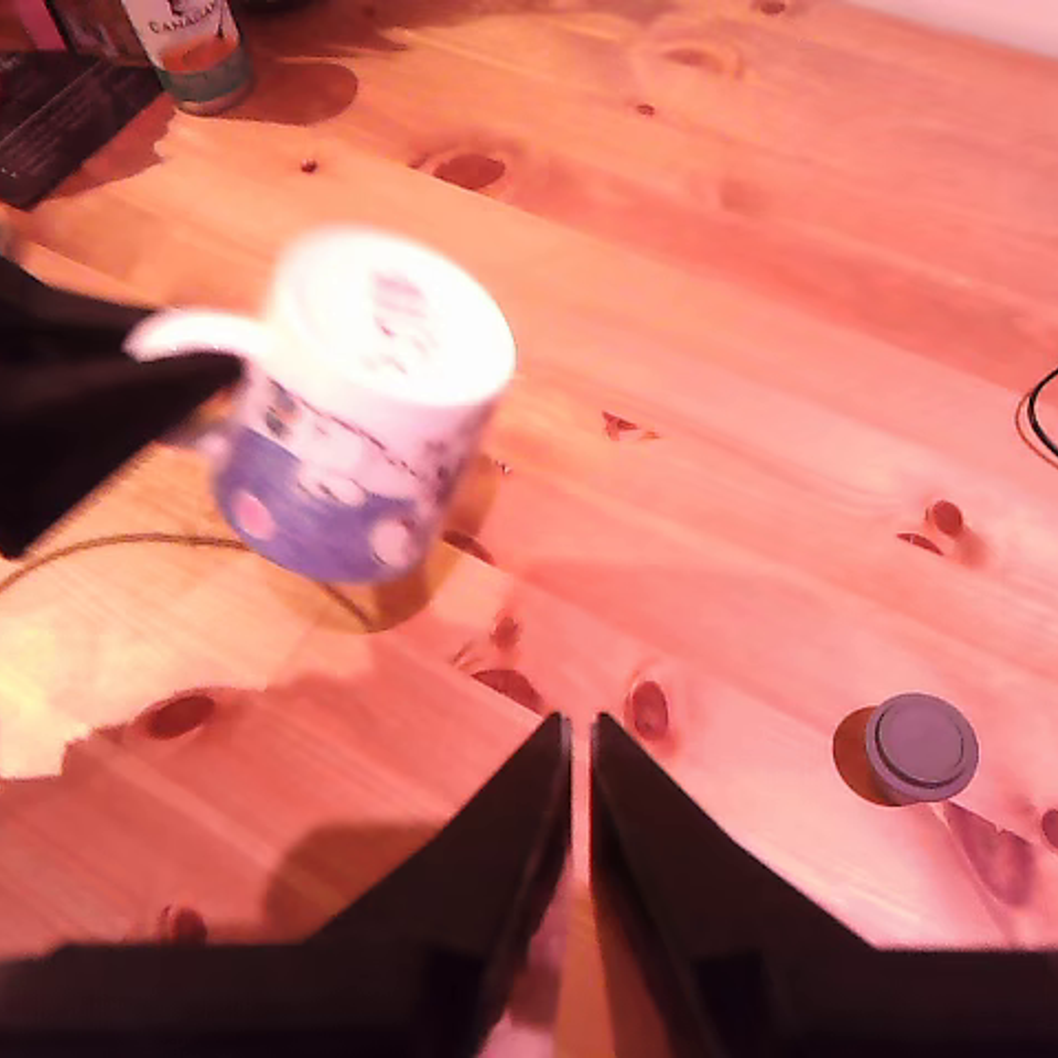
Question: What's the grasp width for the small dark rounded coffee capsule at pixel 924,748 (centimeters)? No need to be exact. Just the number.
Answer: 4

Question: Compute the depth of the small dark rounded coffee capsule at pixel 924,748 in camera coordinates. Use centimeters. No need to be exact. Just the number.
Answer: 34

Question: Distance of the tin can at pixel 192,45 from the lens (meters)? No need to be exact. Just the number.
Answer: 0.56

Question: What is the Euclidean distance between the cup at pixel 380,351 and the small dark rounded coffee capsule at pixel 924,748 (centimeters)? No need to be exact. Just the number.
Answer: 22

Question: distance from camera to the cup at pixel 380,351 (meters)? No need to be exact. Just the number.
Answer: 0.28

